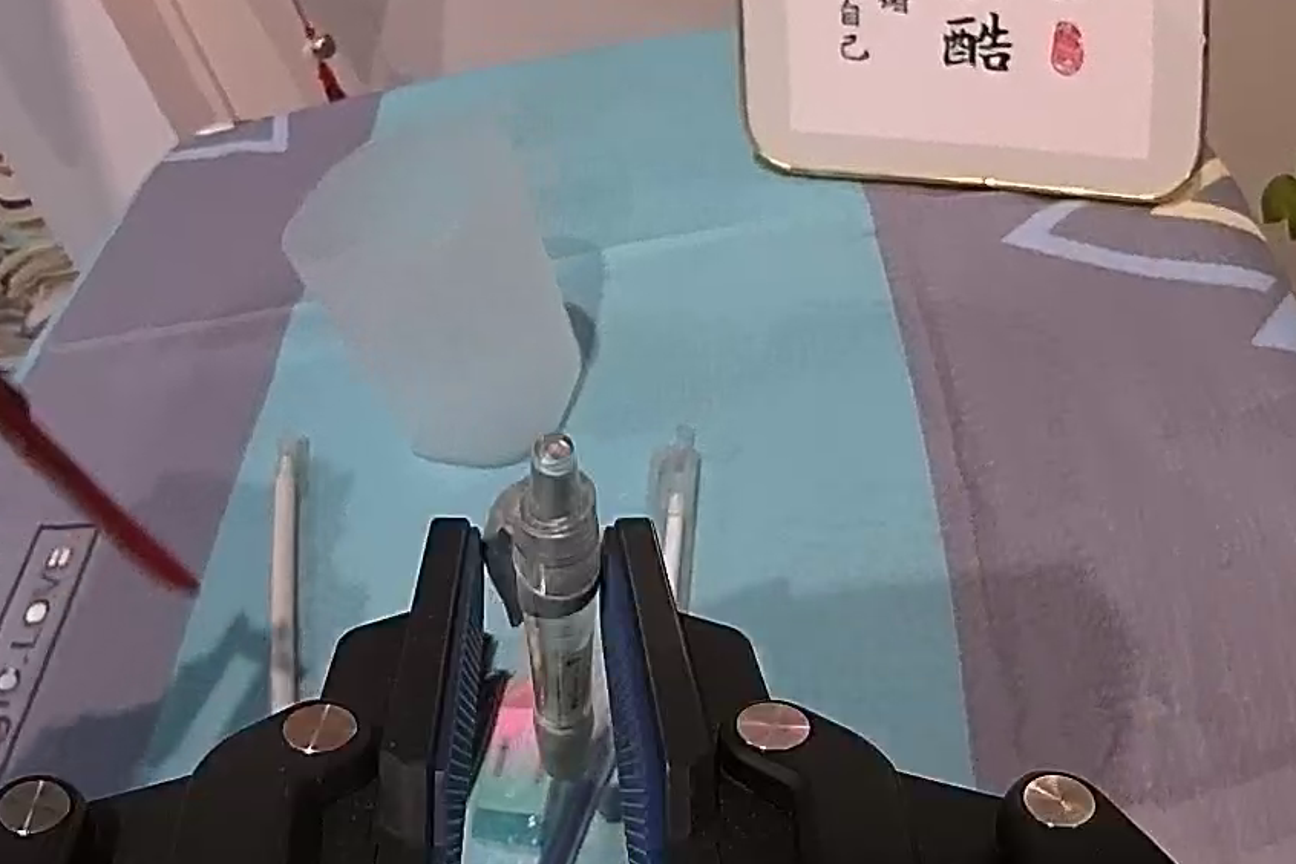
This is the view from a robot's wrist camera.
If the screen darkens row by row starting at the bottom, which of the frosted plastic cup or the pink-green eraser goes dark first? The pink-green eraser.
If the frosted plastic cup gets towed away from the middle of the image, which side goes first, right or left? Left.
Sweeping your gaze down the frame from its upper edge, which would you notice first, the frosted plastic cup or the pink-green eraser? The frosted plastic cup.
